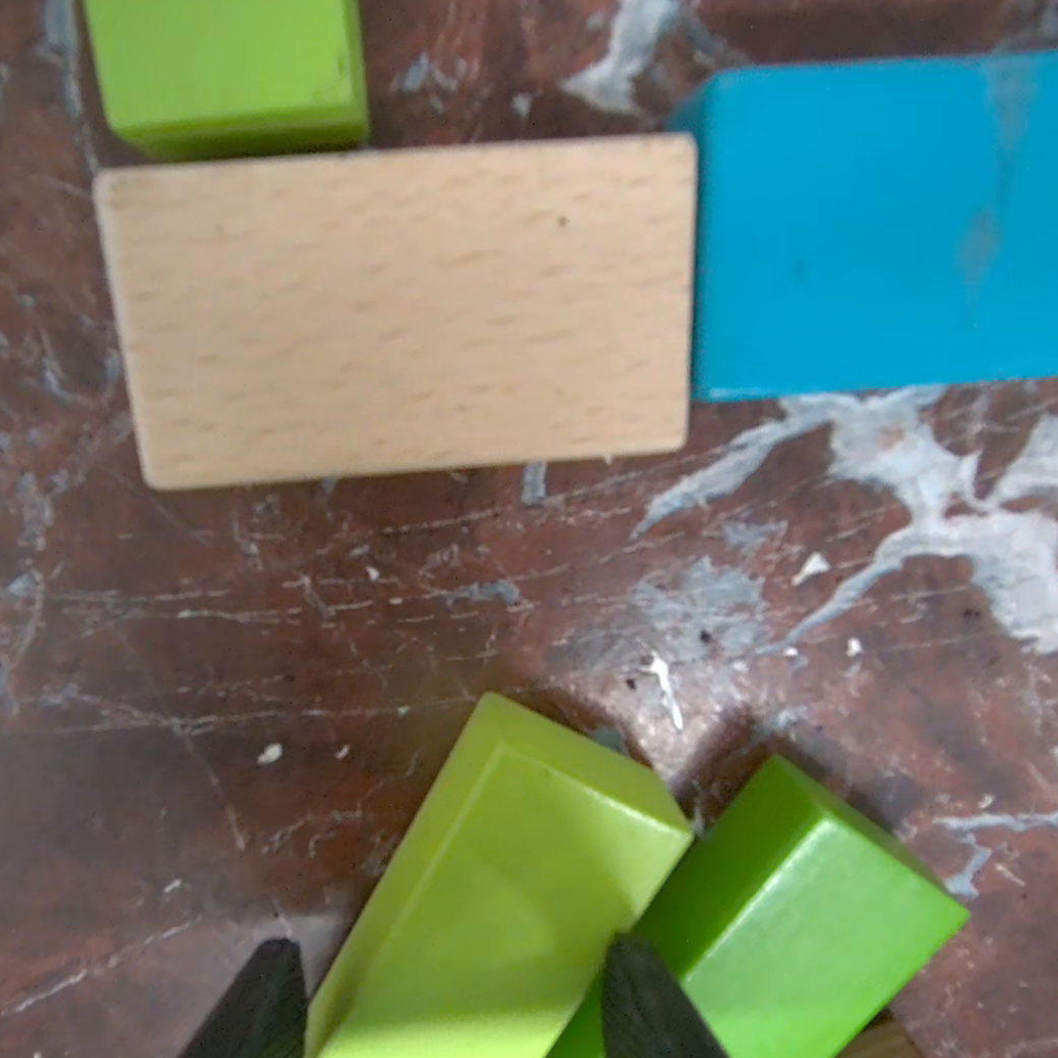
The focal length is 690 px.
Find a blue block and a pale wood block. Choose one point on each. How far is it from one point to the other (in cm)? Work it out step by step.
Blue block: at (959, 217), depth ≈ 7.2 cm
Pale wood block: at (432, 307), depth ≈ 7.1 cm
Gap across the image ≈ 5.6 cm
Depth gap = 7.2 − 7.1 = 0.1 cm
Distance = √(gap across the image² + depth gap²) = √(5.6² + 0.1²) = 5.6 cm
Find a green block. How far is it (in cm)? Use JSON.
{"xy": [549, 832], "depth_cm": 8.8}
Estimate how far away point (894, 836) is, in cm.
10.9
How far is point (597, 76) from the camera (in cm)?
7.9
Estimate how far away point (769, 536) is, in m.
0.094
